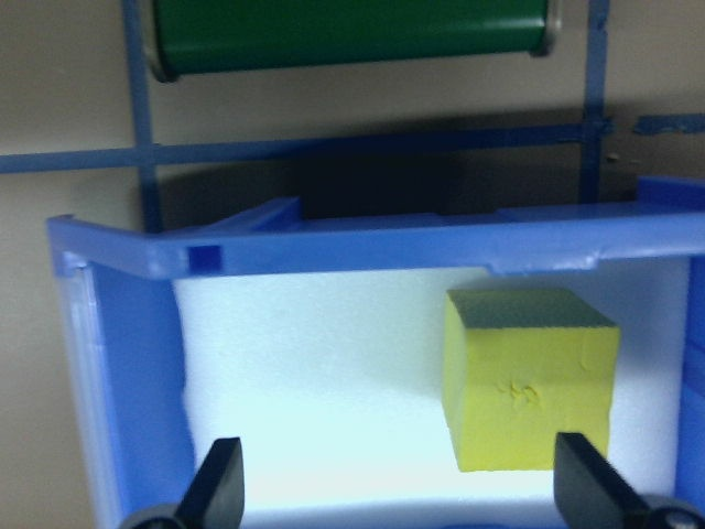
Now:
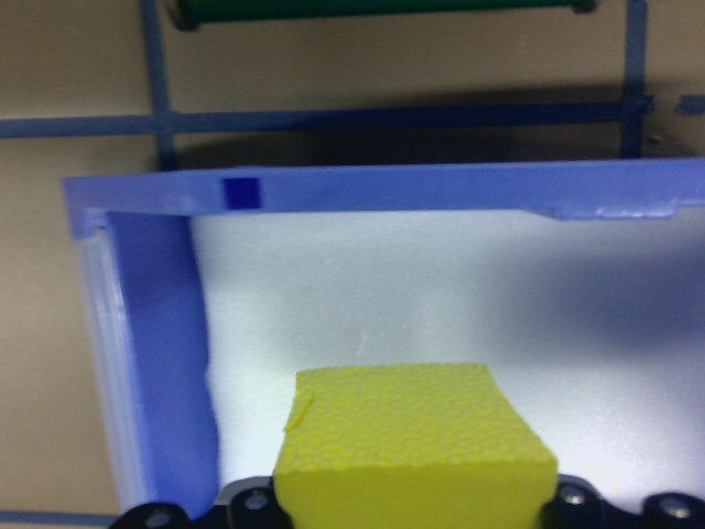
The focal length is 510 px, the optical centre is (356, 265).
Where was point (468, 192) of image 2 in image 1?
[409, 252]
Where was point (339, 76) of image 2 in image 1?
[310, 107]
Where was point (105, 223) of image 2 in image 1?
[84, 265]
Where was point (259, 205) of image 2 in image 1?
[221, 269]
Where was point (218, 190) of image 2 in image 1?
[183, 256]
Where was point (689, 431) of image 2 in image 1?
[650, 438]
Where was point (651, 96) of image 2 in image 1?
[610, 118]
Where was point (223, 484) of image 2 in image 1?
hidden
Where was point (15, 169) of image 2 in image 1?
[4, 202]
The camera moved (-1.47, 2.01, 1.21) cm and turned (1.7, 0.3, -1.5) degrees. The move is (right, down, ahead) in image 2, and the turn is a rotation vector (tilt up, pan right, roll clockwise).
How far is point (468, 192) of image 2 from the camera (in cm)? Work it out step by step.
Same point in image 1: (409, 252)
Lens distortion: small
Without the rotation = (409, 252) rotated by (-1.7, -0.3, 1.5) degrees = (406, 268)
Shift in y = 268 - 192 = 76 px
Pixels from centre = 268 - 265 = 3 px
Depth = (focal length × move down - pixels from centre × move ahead) / shift = (510 × 2.01 - 3 × 1.21) / 76 = (1025.1 - 3.63) / 76 = 1021.47 / 76 = 13.4 cm
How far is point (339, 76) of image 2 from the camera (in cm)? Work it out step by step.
Same point in image 1: (310, 107)
Lens distortion: small
Without the rotation = (310, 107) rotated by (-1.7, -0.3, 1.5) degrees = (312, 122)
Shift in y = 122 - 76 = 46 px
Pixels from centre = 122 - 265 = -143 px
Depth = (focal length × move down - pixels from centre × move ahead) / shift = (510 × 2.01 - (-143) × 1.21) / 46 = (1025.1 - (-173.03)) / 46 = 1198.13 / 46 = 26.0 cm
